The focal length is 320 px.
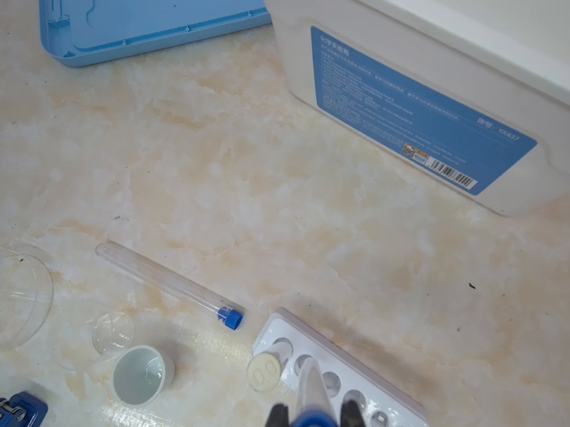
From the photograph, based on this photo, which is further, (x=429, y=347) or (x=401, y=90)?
(x=429, y=347)

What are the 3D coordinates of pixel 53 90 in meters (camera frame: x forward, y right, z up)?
(0.410, -0.266, 0.131)

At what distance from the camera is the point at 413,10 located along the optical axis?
17.8cm

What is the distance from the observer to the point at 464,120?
0.229 metres

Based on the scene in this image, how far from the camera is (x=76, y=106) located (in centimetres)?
40.1

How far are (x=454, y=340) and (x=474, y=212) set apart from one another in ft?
0.396

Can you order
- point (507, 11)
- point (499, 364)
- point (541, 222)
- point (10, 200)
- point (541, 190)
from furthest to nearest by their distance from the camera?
point (10, 200), point (507, 11), point (541, 222), point (499, 364), point (541, 190)

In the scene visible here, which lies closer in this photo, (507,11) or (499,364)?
(499,364)

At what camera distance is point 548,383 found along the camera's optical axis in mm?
256

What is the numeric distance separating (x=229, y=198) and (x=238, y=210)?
0.055 feet

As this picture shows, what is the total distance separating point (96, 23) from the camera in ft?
1.407

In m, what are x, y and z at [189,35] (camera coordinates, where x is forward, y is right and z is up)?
(0.401, -0.108, 0.191)

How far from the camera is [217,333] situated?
303 millimetres

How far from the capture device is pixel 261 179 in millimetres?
347

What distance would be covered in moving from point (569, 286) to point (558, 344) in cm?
5.3

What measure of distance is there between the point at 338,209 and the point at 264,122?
0.409ft

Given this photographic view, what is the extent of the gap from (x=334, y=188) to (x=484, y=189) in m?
0.140

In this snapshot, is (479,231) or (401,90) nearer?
(401,90)

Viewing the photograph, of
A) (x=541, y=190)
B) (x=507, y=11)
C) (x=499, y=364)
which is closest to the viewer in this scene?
(x=541, y=190)

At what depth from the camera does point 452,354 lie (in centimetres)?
27.3

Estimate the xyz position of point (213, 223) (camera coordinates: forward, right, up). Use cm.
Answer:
(33.8, -7.1, -1.1)

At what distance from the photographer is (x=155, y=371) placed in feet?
0.939

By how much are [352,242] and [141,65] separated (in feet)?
1.035
